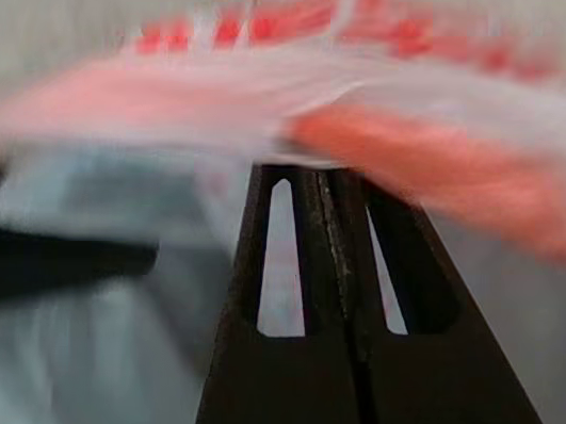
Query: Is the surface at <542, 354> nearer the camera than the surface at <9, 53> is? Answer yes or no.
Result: Yes
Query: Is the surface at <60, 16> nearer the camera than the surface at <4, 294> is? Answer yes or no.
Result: No
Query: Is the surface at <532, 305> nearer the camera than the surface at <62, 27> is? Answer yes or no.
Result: Yes
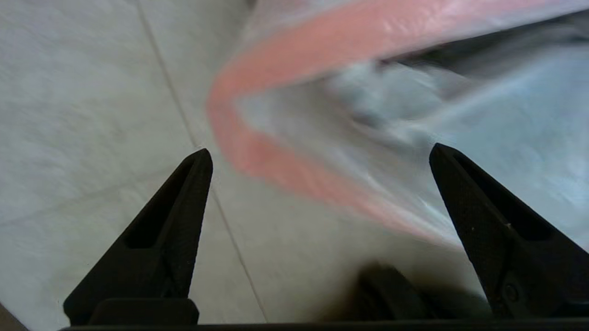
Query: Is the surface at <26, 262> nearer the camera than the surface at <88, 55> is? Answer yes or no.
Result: No
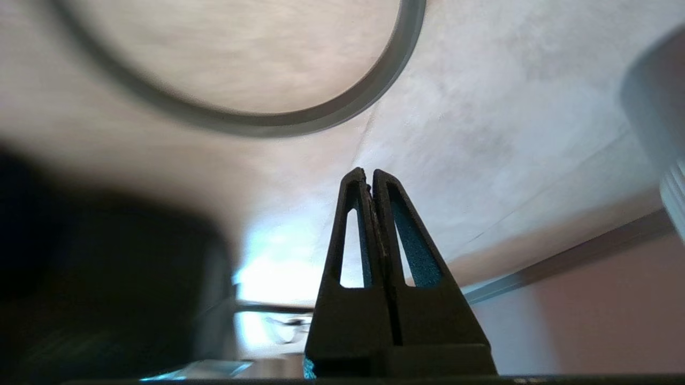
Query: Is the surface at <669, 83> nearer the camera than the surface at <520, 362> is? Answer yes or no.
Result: Yes
